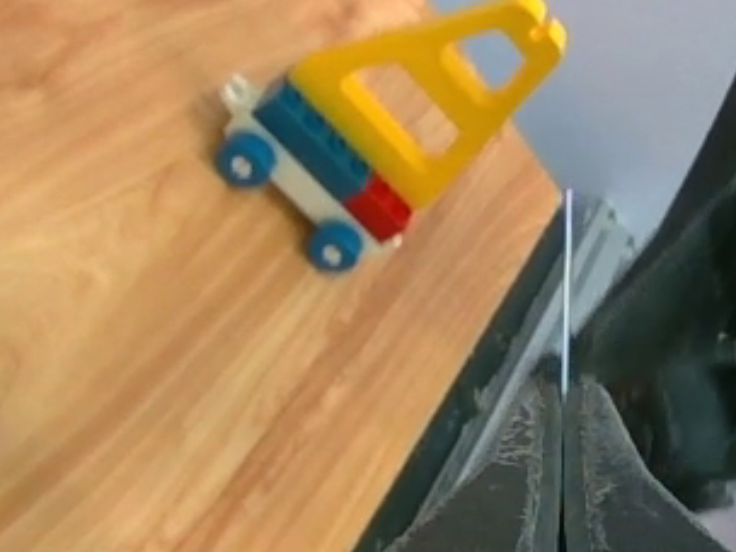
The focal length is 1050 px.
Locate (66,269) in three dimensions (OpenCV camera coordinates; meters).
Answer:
(-0.118, -0.003, 0.452)

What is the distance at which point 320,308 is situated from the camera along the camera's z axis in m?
0.551

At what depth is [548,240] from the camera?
0.754 meters

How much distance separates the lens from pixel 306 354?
0.531 meters

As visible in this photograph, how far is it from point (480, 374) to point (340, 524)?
166 mm

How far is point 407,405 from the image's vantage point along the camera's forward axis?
57.0 cm

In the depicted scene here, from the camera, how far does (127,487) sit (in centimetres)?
43.1

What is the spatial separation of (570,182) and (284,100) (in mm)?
393

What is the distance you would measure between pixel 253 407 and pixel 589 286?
0.361m

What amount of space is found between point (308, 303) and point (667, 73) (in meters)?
0.378

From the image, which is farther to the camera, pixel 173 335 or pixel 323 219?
pixel 323 219

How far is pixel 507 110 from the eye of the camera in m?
0.502

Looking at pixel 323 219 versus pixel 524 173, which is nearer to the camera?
pixel 323 219

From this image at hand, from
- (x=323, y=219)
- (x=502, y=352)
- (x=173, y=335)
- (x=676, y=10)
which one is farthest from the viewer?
(x=676, y=10)

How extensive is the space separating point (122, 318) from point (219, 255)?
0.222 ft

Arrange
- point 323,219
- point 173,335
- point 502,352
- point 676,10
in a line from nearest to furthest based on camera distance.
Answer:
point 173,335
point 323,219
point 502,352
point 676,10

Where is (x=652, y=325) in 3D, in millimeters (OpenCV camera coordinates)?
(67, 12, 241)

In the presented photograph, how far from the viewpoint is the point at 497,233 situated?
704 millimetres

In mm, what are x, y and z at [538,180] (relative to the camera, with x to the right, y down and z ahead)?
(129, -72, 776)

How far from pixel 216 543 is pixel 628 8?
498mm

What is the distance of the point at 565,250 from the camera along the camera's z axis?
30.14 inches

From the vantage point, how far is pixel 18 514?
396 mm
